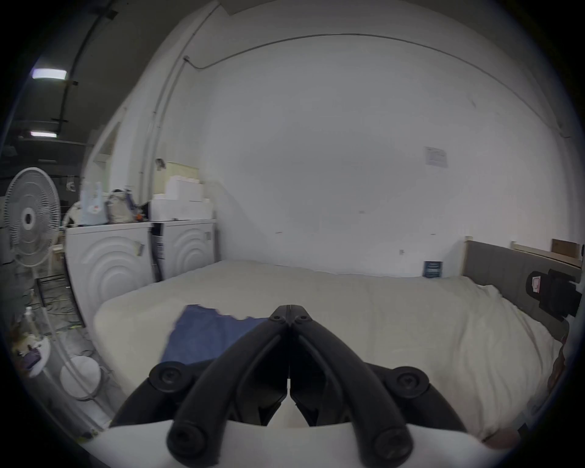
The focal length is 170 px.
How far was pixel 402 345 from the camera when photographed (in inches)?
15.88

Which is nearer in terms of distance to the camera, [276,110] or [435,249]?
[435,249]

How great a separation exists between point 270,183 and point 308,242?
582 mm

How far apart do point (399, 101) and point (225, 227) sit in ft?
6.505

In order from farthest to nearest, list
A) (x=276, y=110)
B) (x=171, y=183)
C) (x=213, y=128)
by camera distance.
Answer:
1. (x=213, y=128)
2. (x=276, y=110)
3. (x=171, y=183)

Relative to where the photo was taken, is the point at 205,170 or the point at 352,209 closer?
the point at 352,209

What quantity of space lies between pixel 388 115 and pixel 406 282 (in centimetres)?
132.4

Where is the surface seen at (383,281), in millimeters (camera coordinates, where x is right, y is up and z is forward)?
(589, -307, 996)

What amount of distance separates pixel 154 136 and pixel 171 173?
899 millimetres

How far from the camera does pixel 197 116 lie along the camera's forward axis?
1570 millimetres

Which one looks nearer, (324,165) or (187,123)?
(324,165)

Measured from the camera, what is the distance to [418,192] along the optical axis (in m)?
1.076

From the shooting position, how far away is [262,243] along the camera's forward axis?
1.455 metres

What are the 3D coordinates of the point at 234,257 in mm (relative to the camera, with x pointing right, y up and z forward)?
(-549, -215, 1547)

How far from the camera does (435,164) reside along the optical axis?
1005 millimetres

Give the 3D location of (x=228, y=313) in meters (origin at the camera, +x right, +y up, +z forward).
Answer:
(-0.249, -0.308, 0.598)

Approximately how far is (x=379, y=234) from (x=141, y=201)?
2324 mm

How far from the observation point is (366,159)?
3.830 ft

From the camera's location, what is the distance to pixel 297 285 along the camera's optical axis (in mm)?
934

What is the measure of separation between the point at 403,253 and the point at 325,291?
29.35 inches

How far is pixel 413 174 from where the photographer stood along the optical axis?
1.073 meters

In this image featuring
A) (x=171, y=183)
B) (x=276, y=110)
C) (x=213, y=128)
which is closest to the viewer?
(x=171, y=183)

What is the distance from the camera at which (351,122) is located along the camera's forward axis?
45.93 inches
